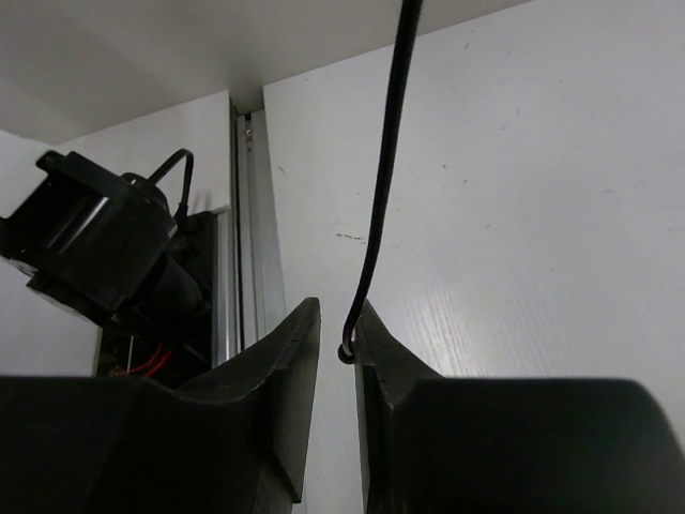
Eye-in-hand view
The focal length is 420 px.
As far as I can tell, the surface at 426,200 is 36cm from the camera.
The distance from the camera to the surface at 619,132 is 35cm.
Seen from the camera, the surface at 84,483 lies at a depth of 3cm.
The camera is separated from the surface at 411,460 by 3cm.
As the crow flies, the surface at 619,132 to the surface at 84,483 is 42cm.
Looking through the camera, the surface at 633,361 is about 26cm away.
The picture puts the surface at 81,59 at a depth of 44cm.
